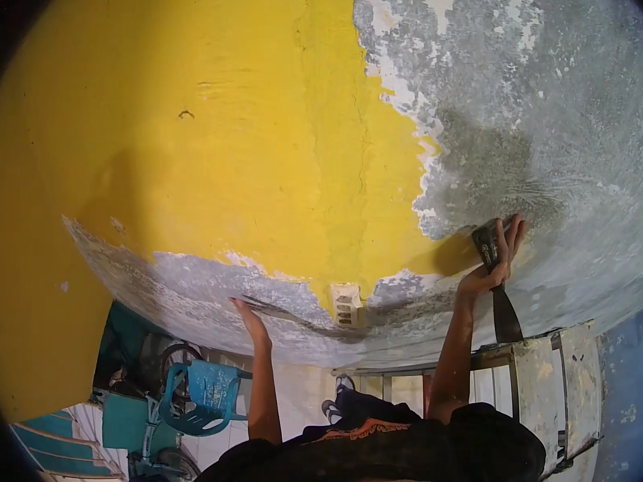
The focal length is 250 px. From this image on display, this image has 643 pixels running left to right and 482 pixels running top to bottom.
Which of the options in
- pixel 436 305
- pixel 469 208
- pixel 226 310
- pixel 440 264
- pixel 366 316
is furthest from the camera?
pixel 226 310

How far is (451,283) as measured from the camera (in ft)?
1.480

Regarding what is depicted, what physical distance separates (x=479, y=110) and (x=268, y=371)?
0.604m

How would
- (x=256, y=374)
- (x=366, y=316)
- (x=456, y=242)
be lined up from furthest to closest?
(x=366, y=316)
(x=256, y=374)
(x=456, y=242)

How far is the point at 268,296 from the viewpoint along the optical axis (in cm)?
59.2

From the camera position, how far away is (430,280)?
0.450 meters

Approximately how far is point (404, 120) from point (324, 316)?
57.0 cm

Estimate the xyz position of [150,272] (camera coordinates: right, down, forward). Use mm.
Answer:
(-519, 91, 613)

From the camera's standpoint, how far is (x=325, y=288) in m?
0.510

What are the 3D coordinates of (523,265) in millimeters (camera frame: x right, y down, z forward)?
(398, 46, 370)

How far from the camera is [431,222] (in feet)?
1.032

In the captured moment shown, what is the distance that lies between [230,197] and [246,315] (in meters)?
0.345

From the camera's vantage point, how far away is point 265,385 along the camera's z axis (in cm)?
46.8

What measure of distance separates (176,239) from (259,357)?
0.310 meters

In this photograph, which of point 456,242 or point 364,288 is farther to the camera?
point 364,288

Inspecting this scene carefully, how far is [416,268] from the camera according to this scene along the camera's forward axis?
42.0 cm

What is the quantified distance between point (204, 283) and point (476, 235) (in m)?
0.613

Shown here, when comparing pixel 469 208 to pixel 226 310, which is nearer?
pixel 469 208

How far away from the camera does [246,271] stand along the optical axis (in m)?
0.496

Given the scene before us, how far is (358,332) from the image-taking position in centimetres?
76.9

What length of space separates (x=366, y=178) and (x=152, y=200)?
0.343 metres

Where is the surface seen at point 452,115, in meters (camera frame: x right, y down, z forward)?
(0.122, -0.121, 0.189)

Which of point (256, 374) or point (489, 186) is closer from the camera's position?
point (489, 186)
